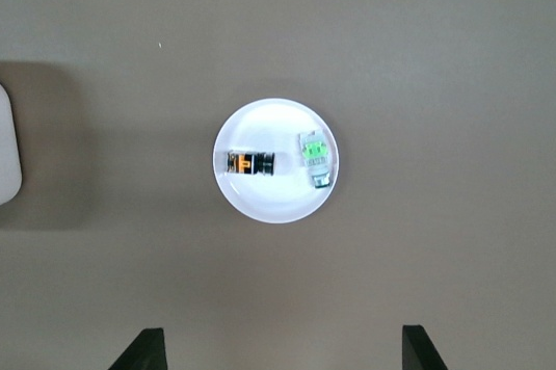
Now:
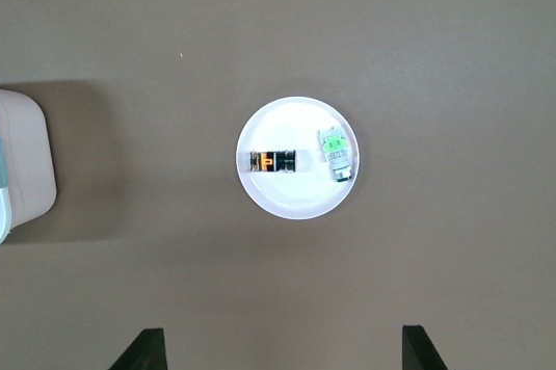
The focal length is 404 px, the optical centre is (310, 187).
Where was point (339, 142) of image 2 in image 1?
[319, 149]
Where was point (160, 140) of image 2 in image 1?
[134, 133]
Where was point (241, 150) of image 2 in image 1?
[219, 149]
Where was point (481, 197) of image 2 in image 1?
[458, 212]
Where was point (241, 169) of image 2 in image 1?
[218, 169]
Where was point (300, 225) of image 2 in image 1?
[276, 228]
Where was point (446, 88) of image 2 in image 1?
[432, 100]
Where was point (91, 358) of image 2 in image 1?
[56, 347]
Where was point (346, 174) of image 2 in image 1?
[325, 181]
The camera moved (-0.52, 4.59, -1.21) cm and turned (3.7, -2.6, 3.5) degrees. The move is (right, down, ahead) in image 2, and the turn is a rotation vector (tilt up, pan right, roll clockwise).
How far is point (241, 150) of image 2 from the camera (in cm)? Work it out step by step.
Match in image 1: (219, 149)
Lens distortion: small
Without the rotation = (219, 149) rotated by (-3.7, 2.6, -3.5) degrees = (237, 180)
Parallax in y = 180 − 150 = 30 px
Pixels from centre = 180 − 187 = -7 px
Depth = (focal length × move down − pixels from centre × move ahead) / parallax = (404 × 4.59 − (-7) × (-1.21)) / 30 = (1854.36 − 8.47) / 30 = 1845.89 / 30 = 61.5 cm
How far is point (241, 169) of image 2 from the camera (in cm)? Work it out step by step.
Match in image 1: (218, 169)
Lens distortion: small
Without the rotation = (218, 169) rotated by (-3.7, 2.6, -3.5) degrees = (237, 200)
Parallax in y = 200 − 169 = 31 px
Pixels from centre = 200 − 187 = 13 px
Depth = (focal length × move down − pixels from centre × move ahead) / parallax = (404 × 4.59 − 13 × (-1.21)) / 31 = (1854.36 − (-15.73)) / 31 = 1870.09 / 31 = 60.3 cm
